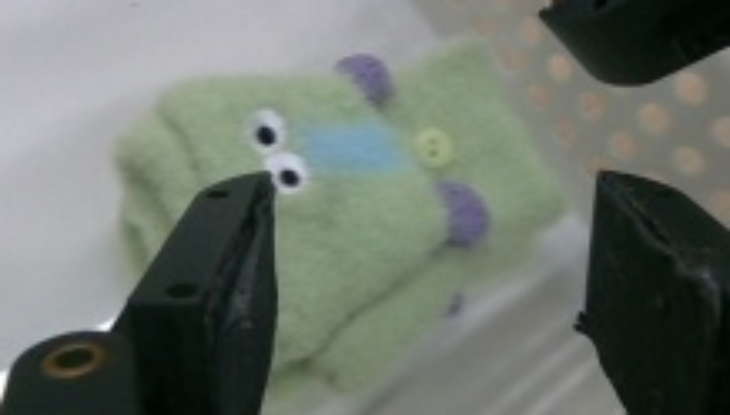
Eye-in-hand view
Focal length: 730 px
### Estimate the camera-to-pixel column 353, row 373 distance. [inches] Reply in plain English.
The camera is 6.9 inches from pixel column 353, row 373.

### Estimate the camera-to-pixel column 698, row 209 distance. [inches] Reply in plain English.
The camera is 3.5 inches from pixel column 698, row 209.

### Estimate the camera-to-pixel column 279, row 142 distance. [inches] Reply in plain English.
The camera is 6.9 inches from pixel column 279, row 142.

